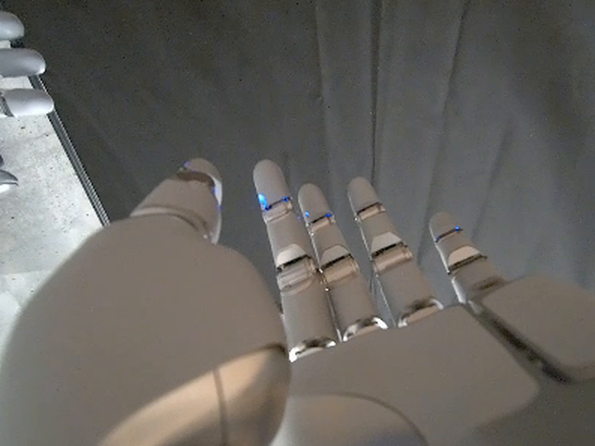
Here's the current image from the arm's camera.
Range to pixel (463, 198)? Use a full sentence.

The depth at pixel (463, 198) is 20.9 inches.

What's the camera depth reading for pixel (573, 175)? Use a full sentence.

In camera coordinates, pixel (573, 175) has a depth of 17.6 inches.

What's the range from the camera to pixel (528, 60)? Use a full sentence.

Pixel (528, 60) appears at a camera distance of 16.4 inches.

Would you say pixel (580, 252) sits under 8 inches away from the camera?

No

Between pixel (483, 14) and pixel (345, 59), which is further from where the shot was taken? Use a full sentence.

Of pixel (345, 59) and pixel (483, 14), the more distant from the viewpoint is pixel (345, 59).

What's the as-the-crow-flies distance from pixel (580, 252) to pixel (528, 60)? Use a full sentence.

The real-world distance between pixel (580, 252) and pixel (528, 60) is approximately 11.3 inches.

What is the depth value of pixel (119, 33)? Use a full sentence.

Seen from the camera, pixel (119, 33) lies at a depth of 26.3 inches.

